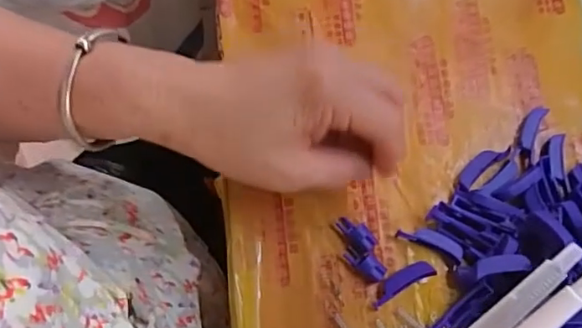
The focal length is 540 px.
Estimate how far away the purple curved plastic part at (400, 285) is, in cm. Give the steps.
Edges: (374, 302), (434, 267)
Real size ≈ 4.3 cm
Size in pixels = √((434 − 374)² + (302 − 267)²) = 69 px
Depth = focal length × real size / size in pixels = 540 × 4.3 / 69 = 33.7 cm
